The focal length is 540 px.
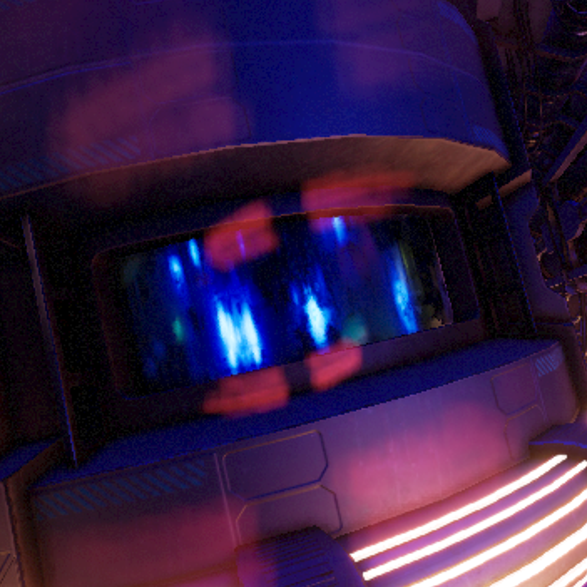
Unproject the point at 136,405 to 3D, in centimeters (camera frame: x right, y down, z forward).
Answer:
(-104, 75, 352)

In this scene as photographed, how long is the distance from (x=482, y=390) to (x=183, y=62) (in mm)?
2830

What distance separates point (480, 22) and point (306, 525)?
539 centimetres

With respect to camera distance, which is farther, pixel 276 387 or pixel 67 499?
pixel 276 387

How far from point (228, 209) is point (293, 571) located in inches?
90.6

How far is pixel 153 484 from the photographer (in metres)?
2.92

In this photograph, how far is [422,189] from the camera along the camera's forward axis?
461 centimetres

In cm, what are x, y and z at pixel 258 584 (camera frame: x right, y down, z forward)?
(-16, 133, 239)

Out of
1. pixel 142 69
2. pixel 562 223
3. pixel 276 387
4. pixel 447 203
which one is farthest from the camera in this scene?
pixel 562 223

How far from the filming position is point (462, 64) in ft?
14.7

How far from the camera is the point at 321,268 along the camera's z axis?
4050 millimetres

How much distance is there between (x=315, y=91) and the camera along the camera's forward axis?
347 cm

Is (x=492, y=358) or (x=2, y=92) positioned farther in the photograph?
(x=492, y=358)

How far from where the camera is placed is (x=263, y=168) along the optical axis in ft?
11.5

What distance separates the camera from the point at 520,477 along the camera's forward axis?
129 inches

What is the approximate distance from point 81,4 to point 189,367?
2381 millimetres

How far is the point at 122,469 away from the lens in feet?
9.68

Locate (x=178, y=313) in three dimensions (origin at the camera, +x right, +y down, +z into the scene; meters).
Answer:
(-0.82, 0.15, 3.83)

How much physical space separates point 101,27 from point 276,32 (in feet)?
3.51

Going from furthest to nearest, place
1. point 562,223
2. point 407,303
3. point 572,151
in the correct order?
point 562,223 > point 572,151 > point 407,303

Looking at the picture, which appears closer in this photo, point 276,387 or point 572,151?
point 276,387

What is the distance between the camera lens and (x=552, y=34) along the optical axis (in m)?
8.69

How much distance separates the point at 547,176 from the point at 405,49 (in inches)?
358
